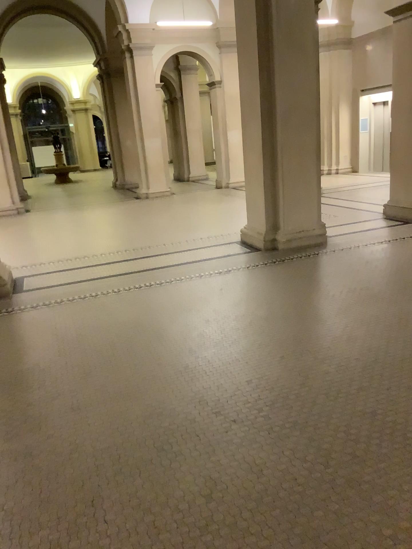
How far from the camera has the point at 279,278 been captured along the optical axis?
494 cm

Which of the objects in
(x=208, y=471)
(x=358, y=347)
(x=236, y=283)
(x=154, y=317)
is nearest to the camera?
(x=208, y=471)

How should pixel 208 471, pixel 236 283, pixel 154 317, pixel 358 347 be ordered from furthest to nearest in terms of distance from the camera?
pixel 236 283 > pixel 154 317 > pixel 358 347 > pixel 208 471

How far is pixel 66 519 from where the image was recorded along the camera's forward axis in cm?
200

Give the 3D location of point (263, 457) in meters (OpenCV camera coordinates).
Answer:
(0.29, 0.94, 2.28)

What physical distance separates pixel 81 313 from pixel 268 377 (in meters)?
2.20

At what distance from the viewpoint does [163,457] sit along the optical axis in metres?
2.34

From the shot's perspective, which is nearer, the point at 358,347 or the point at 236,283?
the point at 358,347

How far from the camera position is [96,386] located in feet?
10.2

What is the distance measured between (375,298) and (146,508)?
293cm

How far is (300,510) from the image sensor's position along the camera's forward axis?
194 cm

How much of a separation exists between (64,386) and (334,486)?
6.24 feet

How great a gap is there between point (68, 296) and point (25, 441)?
8.06 ft

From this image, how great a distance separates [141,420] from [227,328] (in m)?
1.33

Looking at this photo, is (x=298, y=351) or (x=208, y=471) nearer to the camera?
(x=208, y=471)

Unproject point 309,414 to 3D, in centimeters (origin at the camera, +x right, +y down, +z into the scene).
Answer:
(59, 83, 260)

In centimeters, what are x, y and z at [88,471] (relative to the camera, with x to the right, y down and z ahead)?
(-58, 102, 228)

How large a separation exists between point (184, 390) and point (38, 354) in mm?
1424

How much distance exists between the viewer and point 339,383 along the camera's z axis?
287cm

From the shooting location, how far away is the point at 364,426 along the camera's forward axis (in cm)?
244

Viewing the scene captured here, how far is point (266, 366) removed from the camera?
3158 mm

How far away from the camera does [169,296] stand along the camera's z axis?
470 cm
